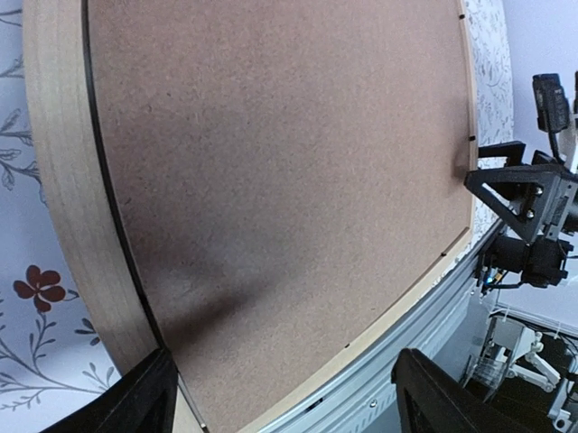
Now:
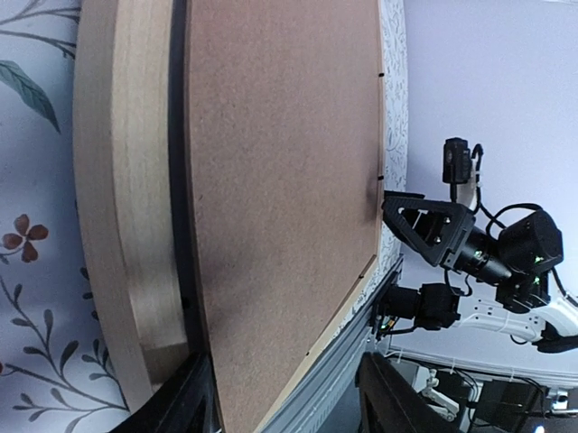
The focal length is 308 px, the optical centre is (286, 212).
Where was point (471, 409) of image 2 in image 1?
[570, 382]
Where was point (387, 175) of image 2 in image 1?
[490, 114]
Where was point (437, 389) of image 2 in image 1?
[540, 354]
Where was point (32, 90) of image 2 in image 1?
moved
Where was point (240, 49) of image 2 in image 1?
out of view
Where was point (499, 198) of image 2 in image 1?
out of view
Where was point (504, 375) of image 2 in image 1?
out of view
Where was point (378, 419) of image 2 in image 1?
on the gripper
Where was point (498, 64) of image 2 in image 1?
out of view
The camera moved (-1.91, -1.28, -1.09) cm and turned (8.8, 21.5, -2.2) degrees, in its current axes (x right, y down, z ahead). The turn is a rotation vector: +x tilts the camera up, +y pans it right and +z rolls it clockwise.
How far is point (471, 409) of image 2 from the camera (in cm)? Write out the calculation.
Same point in image 1: (570, 382)
Lens distortion: too large to triangulate
Estimated depth ≈ 62.9 cm
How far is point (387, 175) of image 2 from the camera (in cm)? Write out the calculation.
Same point in image 1: (490, 114)
Lens distortion: too large to triangulate
Estimated depth ≈ 50.1 cm
